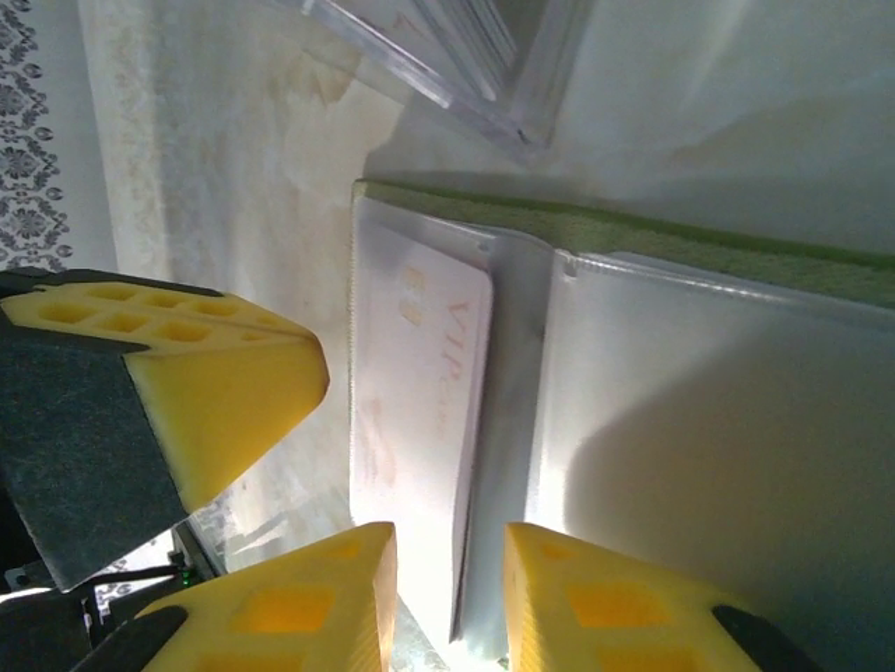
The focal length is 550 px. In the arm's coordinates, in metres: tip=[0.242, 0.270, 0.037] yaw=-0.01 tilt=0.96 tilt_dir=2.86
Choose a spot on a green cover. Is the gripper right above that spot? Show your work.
Green cover: at (841, 273)
Going straight down, the gripper lands at: (560, 501)
Gap right in the picture ≈ 0.042 m
Gap up in the picture ≈ 0.048 m
Picture right, in the arm's axes = (cos(yaw), sin(yaw)) = (cos(-0.01), sin(-0.01)) = (1.000, -0.010)
Picture up, in the arm's axes = (-sin(yaw), cos(yaw)) = (0.010, 1.000)
Move = gap right * picture right + gap up * picture up = 0.042 * (1.000, -0.010) + 0.048 * (0.010, 1.000) = (0.042, 0.048) m
Goal = tip + move = (0.242, 0.270) + (0.042, 0.048) = (0.284, 0.318) m
Distance to move = sqrt(0.042^2 + 0.048^2) = 0.064 m
Lined up (within 0.02 m)? 0.064 >= 0.02, so no
